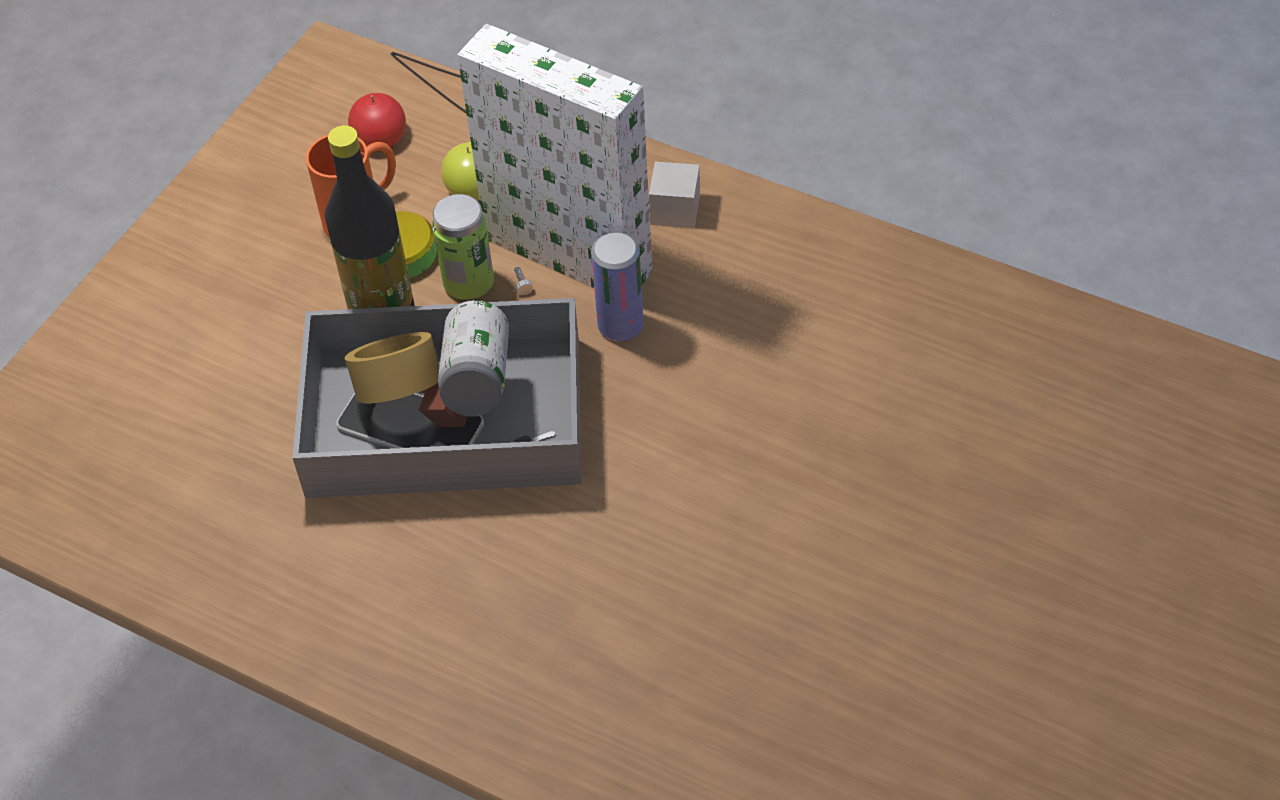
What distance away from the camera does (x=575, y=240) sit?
2.209 metres

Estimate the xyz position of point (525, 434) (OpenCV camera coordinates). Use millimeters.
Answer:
(-126, 38, 2134)

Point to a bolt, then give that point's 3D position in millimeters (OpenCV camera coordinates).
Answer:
(522,283), at (-136, -135, 2244)

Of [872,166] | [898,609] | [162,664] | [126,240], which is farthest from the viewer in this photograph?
[872,166]

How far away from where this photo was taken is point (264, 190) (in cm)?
237.5

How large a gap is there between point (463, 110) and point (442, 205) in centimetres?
29.9

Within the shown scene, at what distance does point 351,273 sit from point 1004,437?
28.96 inches

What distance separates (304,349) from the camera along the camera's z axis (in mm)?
2126

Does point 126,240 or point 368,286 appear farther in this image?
point 126,240

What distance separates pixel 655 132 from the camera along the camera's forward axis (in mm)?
3638

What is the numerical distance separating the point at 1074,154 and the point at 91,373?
2008 mm

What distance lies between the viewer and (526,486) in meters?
2.095

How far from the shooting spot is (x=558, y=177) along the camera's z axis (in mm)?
2137

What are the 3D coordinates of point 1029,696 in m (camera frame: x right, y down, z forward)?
(0.386, 0.294, 1.921)

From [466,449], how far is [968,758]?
602mm

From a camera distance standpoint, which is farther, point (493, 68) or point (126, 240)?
point (126, 240)

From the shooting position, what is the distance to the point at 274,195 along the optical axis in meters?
2.369

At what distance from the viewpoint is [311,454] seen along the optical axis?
6.693ft
